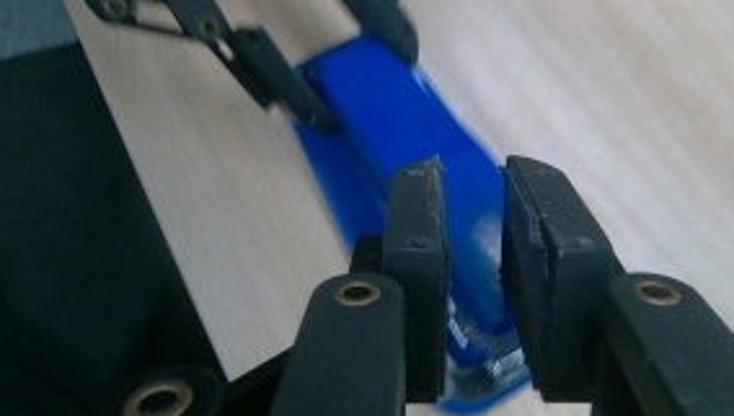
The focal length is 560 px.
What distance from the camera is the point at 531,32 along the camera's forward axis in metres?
0.210

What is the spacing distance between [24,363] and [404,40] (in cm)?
22.1

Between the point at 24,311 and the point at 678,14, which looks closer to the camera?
the point at 678,14

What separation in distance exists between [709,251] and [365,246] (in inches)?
5.81

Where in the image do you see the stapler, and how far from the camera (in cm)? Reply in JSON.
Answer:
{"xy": [391, 122], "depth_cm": 16.8}

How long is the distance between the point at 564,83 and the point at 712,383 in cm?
16.7

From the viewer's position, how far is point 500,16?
21.4cm

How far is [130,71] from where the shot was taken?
23.2 centimetres

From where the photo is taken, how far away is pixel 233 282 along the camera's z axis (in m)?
0.200

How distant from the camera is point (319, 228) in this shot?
201 millimetres

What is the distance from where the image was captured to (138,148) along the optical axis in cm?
22.1

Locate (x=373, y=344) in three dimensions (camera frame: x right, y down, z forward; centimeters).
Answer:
(0.1, 1.5, 6.2)

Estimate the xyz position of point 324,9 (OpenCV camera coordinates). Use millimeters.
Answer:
(-17, -81, 226)

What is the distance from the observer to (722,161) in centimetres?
18.4

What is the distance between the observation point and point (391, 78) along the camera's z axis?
6.90 inches

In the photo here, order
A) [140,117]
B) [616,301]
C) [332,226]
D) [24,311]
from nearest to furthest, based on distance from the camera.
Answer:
1. [616,301]
2. [332,226]
3. [140,117]
4. [24,311]

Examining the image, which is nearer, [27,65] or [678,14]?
[678,14]

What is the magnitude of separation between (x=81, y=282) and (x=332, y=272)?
138 millimetres
